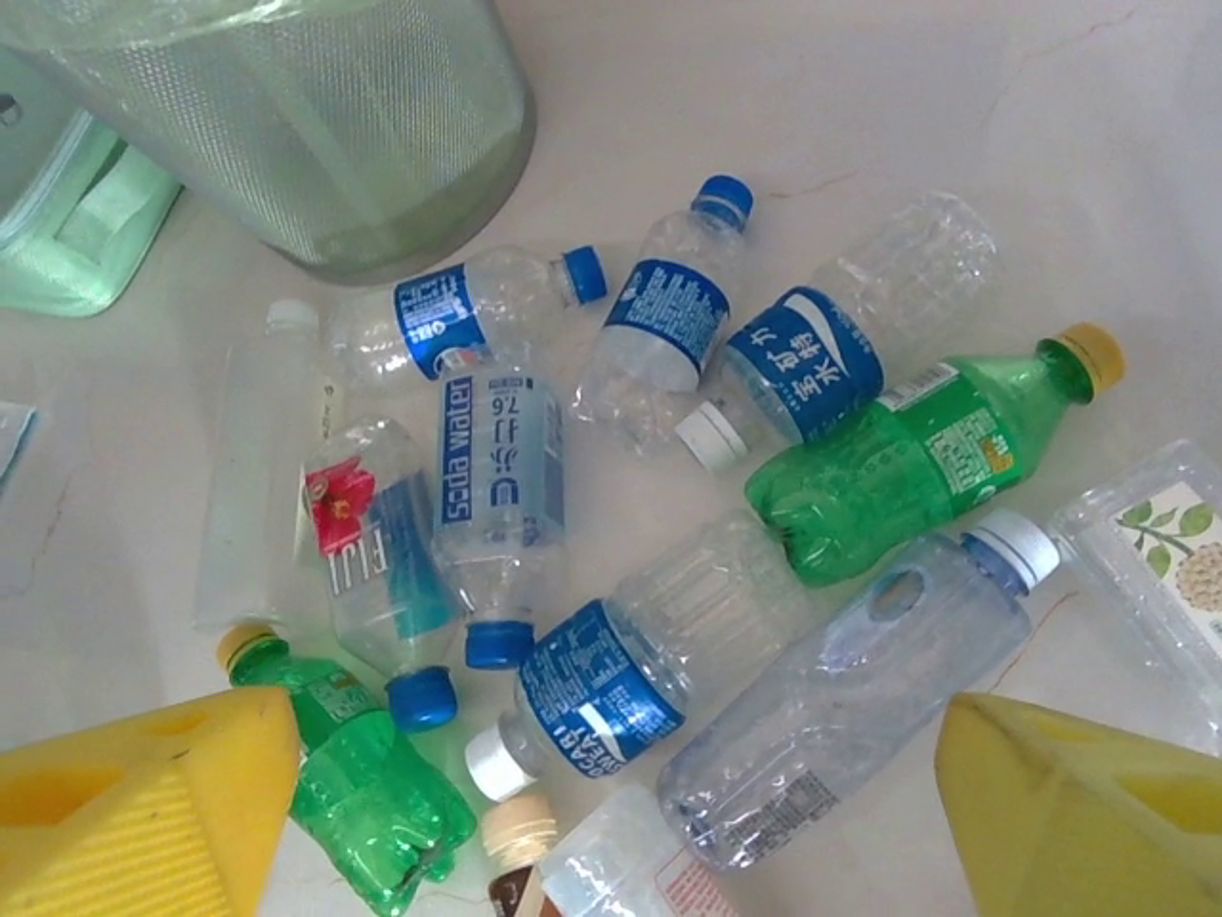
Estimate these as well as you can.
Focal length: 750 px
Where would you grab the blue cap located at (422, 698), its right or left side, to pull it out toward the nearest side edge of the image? left
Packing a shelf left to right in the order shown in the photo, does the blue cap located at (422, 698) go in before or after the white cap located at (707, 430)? before
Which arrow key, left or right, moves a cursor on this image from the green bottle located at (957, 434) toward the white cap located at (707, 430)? left
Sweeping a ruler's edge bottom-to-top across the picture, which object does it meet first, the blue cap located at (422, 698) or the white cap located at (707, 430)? the blue cap
